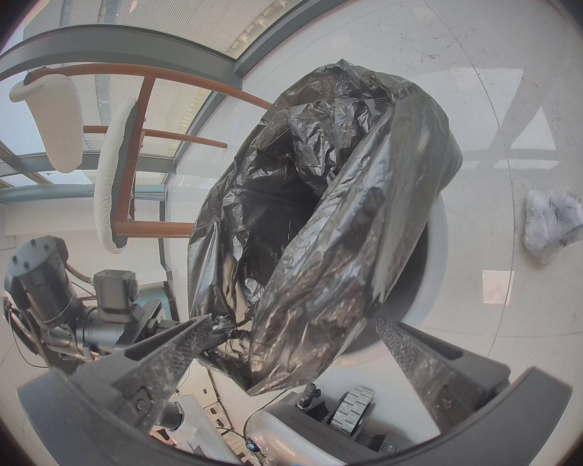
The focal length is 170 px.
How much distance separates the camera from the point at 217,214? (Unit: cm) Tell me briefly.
The point at 217,214 sits 18.7 cm from the camera.

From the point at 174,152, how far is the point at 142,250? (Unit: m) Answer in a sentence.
The actual distance between the point at 174,152 and the point at 142,250 is close to 1.680 m.

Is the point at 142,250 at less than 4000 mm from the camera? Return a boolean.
true

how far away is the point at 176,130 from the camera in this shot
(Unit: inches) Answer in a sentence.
From the lens, the point at 176,130 is about 45.6 in away.

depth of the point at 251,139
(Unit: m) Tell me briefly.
The point at 251,139 is at a depth of 0.172 m.

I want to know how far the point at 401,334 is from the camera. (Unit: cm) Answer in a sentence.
From the viewpoint of this photo, the point at 401,334 is 6.5 cm away.

